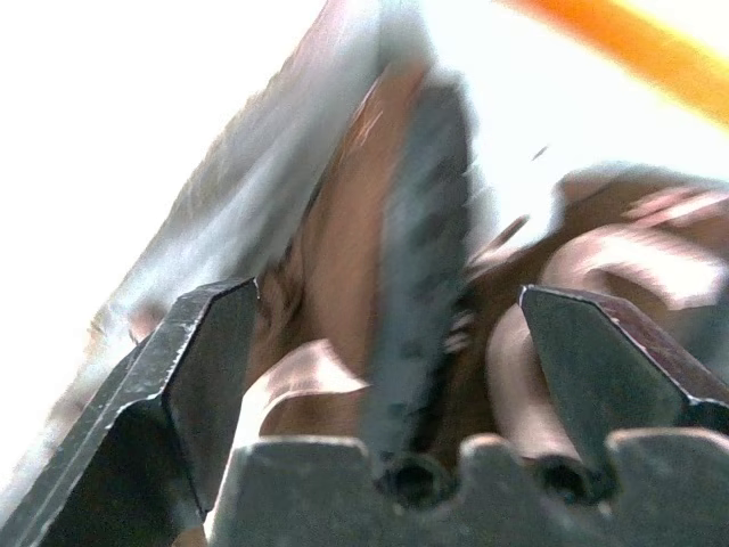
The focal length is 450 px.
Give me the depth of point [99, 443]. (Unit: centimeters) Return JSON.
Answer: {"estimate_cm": 5.4}
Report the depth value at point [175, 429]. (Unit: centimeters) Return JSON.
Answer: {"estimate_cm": 6.2}
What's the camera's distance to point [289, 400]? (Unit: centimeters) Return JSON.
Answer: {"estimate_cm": 13.2}
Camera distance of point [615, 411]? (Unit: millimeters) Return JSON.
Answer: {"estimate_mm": 74}
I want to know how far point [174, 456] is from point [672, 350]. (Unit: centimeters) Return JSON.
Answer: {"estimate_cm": 7.5}
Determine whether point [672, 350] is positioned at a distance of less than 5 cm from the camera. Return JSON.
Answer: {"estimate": false}
